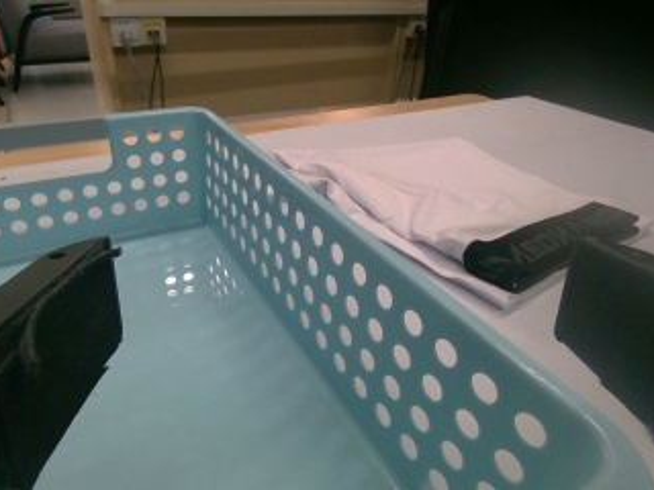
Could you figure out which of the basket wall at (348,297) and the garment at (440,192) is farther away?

the garment

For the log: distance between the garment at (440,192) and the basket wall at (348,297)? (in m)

0.249 m

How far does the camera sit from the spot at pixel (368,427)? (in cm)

18.3 cm

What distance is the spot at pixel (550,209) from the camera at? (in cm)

38.9 cm

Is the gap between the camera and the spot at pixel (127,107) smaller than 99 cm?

no

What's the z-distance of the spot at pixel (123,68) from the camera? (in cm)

141.3 cm

